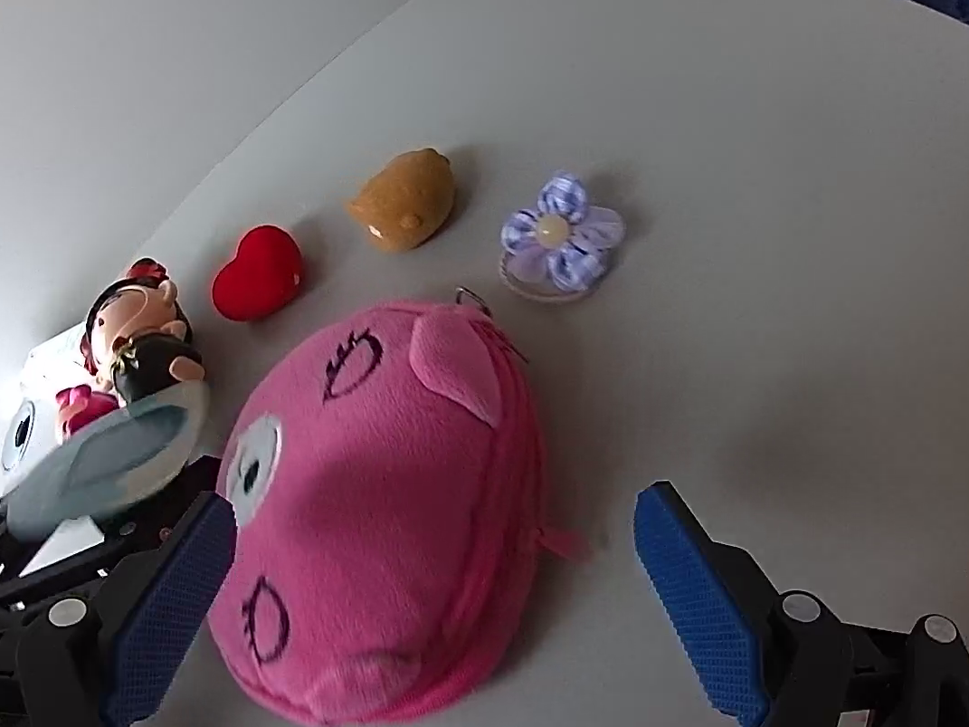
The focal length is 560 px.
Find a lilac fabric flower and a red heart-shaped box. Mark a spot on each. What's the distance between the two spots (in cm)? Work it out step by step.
Lilac fabric flower: pixel (565, 241), depth ≈ 17.2 cm
Red heart-shaped box: pixel (262, 273), depth ≈ 23.2 cm
Offset in the image plane ≈ 11.5 cm
Depth offset = 23.2 − 17.2 = 6.0 cm
Straight-line distance = √(offset in the image plane² + depth offset²) = √(11.5² + 6.0²) = 13.0 cm
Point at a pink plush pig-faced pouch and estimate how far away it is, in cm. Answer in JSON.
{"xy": [384, 462], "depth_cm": 12.1}
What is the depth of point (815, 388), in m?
0.123
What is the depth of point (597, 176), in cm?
19.5
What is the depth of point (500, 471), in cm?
12.4
